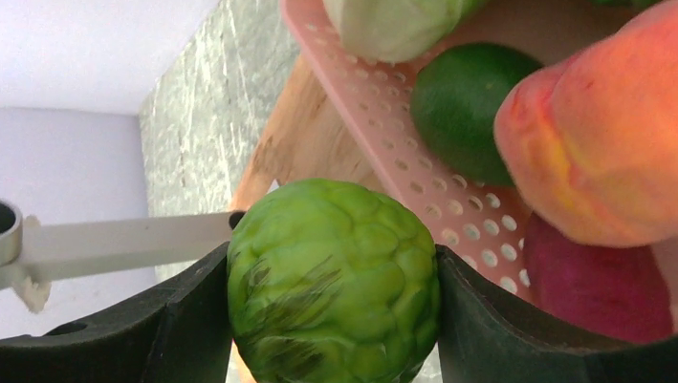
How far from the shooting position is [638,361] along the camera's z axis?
41 mm

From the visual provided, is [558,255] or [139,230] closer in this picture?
[558,255]

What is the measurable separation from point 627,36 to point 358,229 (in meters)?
0.090

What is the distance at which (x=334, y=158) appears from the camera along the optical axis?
1.148 ft

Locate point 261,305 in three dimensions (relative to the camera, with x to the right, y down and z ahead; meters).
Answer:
(-0.019, 0.028, 0.103)

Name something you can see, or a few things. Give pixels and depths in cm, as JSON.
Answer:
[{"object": "pink perforated basket", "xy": [391, 124], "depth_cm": 22.8}, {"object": "knobbly round green toy fruit", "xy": [334, 248], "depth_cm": 10.5}]

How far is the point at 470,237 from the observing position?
7.57 inches

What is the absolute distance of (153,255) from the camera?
0.325 meters

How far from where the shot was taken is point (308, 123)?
0.380 meters

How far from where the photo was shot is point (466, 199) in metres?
0.210

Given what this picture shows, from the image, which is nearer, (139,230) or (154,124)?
(139,230)

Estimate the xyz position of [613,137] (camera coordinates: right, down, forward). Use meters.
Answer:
(0.074, -0.015, 0.108)

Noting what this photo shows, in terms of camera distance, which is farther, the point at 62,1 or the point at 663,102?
the point at 62,1

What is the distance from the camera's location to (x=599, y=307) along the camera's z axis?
13.8 centimetres

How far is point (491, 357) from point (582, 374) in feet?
0.104

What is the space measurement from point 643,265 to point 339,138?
0.237 meters

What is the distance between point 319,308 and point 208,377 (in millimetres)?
35

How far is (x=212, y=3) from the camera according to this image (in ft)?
1.834
